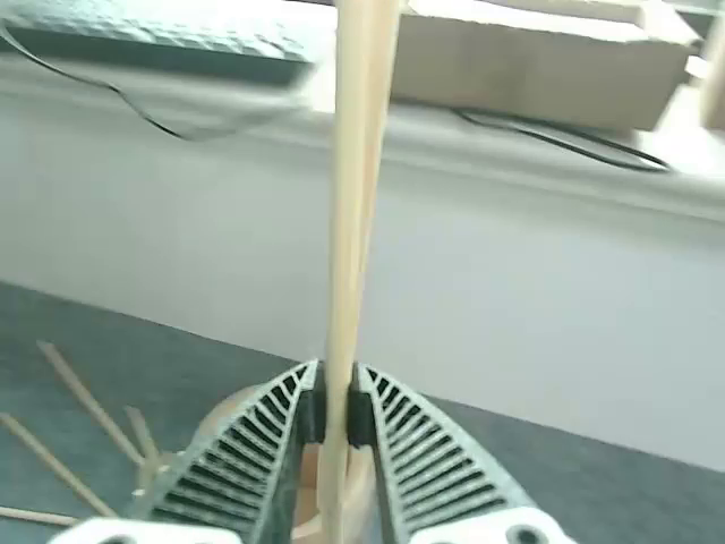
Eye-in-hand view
Operator: Work out how far the spot at pixel (673, 279) is from the camera's viewpoint. [inches] Answer in a sentence.
Robot: From where the picture was taken, the spot at pixel (673, 279) is about 13.7 inches away.
Operator: Can you tell how far the spot at pixel (272, 238) is from the camera? [inches] Answer in a sentence.
Robot: The spot at pixel (272, 238) appears at a camera distance of 17.0 inches.
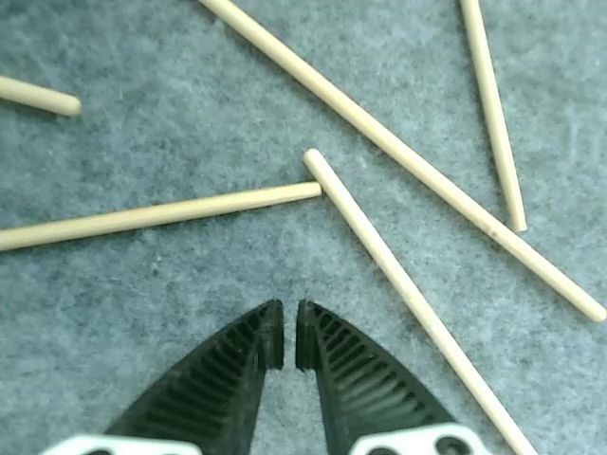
Operator: Work out how far the spot at pixel (480, 326) is from the camera's viewpoint. [inches] Answer in a sentence.
Robot: From where the picture was taken, the spot at pixel (480, 326) is about 5.7 inches away.
Operator: Can you tell how far the spot at pixel (408, 108) is from the camera? [inches] Answer in a sentence.
Robot: The spot at pixel (408, 108) appears at a camera distance of 5.5 inches.
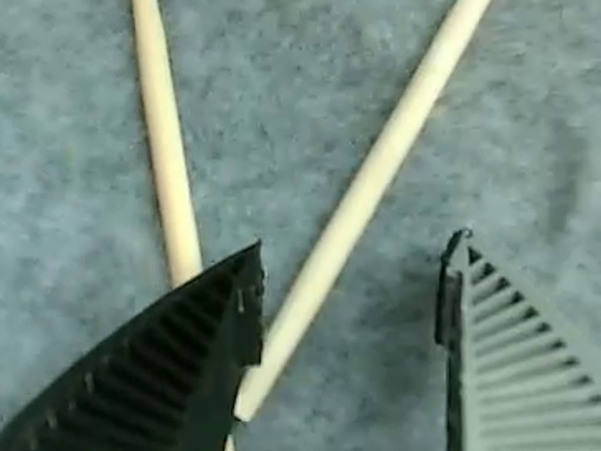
Operator: Work out how far the spot at pixel (423, 327) is from the camera's viewpoint. [inches] Answer in a sentence.
Robot: From where the picture was taken, the spot at pixel (423, 327) is about 5.0 inches away.
Operator: Can you tell how far the spot at pixel (525, 301) is from the camera? [inches] Answer in a sentence.
Robot: The spot at pixel (525, 301) appears at a camera distance of 4.2 inches.
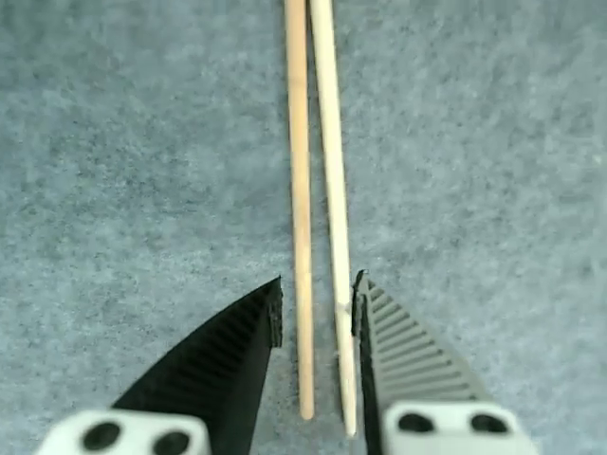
Operator: Work out how far the spot at pixel (342, 258) is from the camera's viewpoint. [inches] Answer in a sentence.
Robot: From where the picture was taken, the spot at pixel (342, 258) is about 5.8 inches away.
Operator: Can you tell how far the spot at pixel (496, 216) is from the camera? [inches] Answer in a sentence.
Robot: The spot at pixel (496, 216) appears at a camera distance of 5.6 inches.
